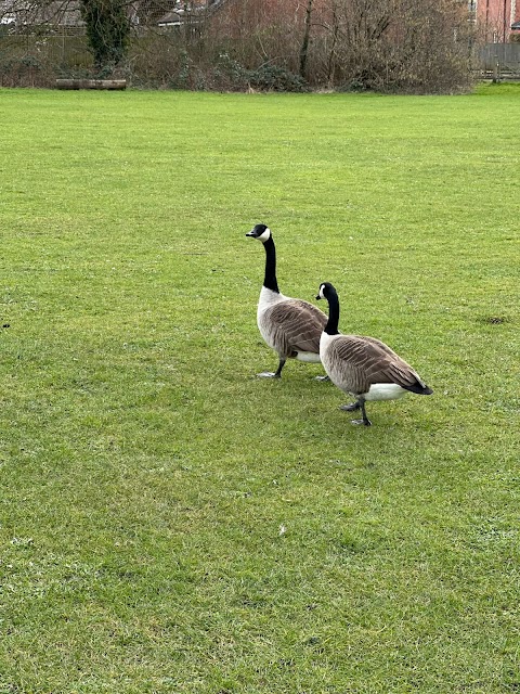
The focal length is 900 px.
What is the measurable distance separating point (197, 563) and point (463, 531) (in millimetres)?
1356

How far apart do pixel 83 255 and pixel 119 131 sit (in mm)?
12536

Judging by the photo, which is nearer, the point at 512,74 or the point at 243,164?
the point at 243,164

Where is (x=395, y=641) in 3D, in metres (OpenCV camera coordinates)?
(0.56, 1.21, 3.70)

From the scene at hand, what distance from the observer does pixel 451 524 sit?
4.58 metres

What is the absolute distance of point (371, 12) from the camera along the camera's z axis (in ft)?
123

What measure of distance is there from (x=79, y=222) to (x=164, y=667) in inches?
359

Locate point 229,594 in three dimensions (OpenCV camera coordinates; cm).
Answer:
(-14, 110, 399)

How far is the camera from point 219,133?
22125 millimetres

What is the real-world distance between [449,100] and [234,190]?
905 inches

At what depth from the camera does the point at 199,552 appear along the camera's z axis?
4312 millimetres

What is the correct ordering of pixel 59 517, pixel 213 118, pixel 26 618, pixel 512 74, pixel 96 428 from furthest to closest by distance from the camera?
pixel 512 74, pixel 213 118, pixel 96 428, pixel 59 517, pixel 26 618

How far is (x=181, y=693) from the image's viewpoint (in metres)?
3.41

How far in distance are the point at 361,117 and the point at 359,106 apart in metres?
4.53

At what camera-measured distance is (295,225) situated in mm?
12008

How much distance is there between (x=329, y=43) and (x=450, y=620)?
3805 cm

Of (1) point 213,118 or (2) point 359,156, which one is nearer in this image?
(2) point 359,156

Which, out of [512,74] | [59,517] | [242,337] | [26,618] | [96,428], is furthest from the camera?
[512,74]

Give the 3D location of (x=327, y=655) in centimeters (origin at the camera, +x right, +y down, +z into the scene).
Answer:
(27, 124, 362)

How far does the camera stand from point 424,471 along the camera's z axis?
16.9 feet

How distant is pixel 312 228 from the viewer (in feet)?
38.8

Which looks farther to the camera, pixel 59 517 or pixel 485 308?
pixel 485 308

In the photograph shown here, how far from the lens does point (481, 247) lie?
1083cm
